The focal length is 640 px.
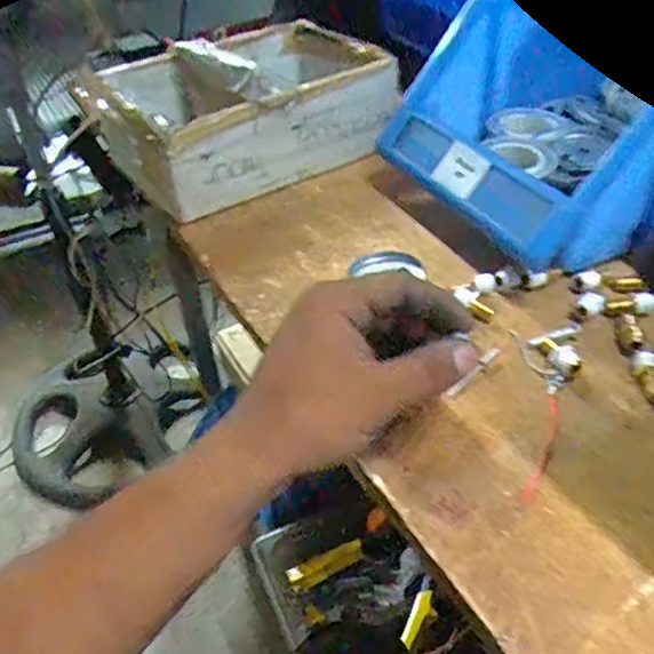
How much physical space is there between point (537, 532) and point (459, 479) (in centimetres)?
4.2

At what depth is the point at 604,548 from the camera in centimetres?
27.8

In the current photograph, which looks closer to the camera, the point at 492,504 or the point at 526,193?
the point at 492,504

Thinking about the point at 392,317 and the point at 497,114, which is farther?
the point at 497,114

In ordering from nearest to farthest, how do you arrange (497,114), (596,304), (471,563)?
(471,563) < (596,304) < (497,114)

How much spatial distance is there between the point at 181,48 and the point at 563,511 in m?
0.436

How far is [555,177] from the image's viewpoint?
46.2 cm

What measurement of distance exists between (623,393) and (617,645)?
0.446 feet

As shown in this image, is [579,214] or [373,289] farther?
[579,214]

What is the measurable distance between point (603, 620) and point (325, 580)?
0.667 metres

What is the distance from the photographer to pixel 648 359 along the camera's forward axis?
345 mm

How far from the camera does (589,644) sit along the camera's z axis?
24.8 centimetres

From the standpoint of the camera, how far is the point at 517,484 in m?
0.303

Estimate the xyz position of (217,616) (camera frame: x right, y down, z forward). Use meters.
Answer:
(-0.194, 0.515, 1.135)

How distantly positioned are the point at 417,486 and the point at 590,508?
7.8cm

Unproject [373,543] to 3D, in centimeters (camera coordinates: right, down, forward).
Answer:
(6.3, 29.6, 87.4)

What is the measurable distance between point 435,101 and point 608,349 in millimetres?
235

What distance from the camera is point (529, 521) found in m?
0.289

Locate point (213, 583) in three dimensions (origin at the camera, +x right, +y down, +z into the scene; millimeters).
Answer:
(-197, 445, 1110)

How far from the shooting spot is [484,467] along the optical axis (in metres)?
0.311

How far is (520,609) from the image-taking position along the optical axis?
0.850 ft

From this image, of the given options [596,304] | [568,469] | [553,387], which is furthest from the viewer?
[596,304]

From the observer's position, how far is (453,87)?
48.8cm
